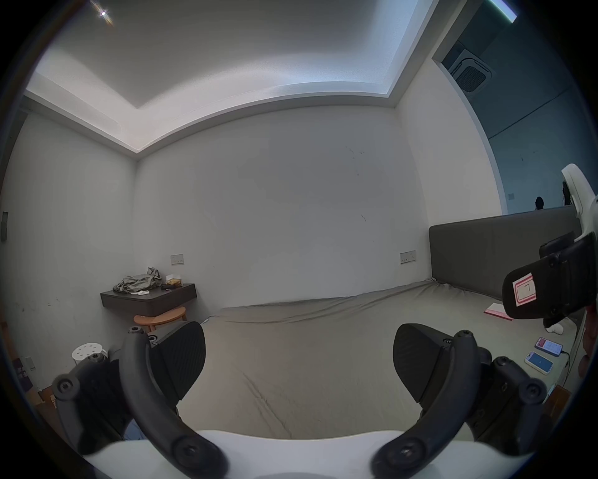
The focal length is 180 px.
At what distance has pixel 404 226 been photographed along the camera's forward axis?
1431 millimetres

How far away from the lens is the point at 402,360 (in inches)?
2.86

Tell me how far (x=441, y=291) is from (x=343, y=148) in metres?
1.478

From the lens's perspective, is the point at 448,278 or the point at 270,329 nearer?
the point at 270,329

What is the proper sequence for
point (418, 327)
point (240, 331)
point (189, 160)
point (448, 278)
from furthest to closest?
point (189, 160), point (448, 278), point (240, 331), point (418, 327)

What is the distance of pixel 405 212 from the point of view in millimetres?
1433

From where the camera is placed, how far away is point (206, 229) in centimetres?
149.7

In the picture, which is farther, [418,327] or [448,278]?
[448,278]

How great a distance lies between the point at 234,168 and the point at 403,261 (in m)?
1.776

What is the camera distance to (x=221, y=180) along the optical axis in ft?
4.912

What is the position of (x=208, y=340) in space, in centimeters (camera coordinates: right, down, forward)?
(-54.0, 59.4, 85.5)

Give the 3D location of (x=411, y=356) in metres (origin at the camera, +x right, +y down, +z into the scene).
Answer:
(0.057, 0.060, 0.066)

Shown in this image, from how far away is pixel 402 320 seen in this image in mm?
830

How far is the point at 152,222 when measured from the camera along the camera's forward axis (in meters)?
1.526

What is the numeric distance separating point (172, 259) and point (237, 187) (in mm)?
1008

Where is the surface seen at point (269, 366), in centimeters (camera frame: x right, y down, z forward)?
(-13.0, 53.9, 62.9)

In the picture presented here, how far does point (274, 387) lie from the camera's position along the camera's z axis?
493 mm

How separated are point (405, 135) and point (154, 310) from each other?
9.007 feet

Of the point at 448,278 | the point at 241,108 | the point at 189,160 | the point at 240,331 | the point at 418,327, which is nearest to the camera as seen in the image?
the point at 418,327

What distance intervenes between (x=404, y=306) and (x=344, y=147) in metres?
1.412

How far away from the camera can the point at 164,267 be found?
1.515 meters

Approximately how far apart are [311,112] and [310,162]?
59.8 centimetres

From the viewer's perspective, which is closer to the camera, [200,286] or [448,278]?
[448,278]
